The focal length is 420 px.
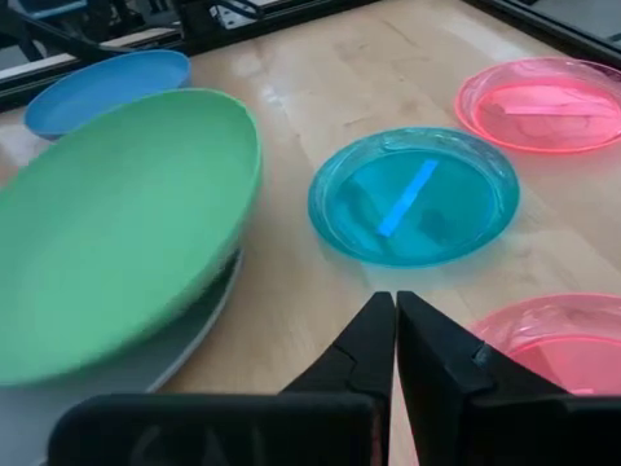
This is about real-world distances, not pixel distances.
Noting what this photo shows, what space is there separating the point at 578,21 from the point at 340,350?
3105mm

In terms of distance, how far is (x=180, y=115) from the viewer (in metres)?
0.345

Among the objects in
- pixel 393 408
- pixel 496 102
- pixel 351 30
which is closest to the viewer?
pixel 393 408

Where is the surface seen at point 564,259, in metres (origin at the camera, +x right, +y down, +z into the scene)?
(0.162, 0.017, 0.252)

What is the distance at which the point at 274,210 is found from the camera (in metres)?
0.347

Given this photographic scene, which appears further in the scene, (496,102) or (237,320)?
(496,102)

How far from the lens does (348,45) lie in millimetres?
545

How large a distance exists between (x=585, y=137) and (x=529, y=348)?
0.209 meters

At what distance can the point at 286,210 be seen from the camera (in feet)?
1.129

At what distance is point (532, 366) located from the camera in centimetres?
21.0

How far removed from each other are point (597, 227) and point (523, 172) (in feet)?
0.234

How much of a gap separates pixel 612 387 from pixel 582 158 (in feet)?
0.628

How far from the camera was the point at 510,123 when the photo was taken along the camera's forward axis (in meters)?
0.360

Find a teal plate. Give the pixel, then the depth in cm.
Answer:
[414, 194], 32.3 cm

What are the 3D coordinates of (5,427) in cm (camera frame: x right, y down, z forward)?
(-17.2, 11.1, 25.4)

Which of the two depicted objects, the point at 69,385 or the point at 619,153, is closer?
the point at 69,385

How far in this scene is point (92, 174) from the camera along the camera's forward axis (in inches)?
14.29

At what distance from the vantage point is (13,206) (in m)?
0.347
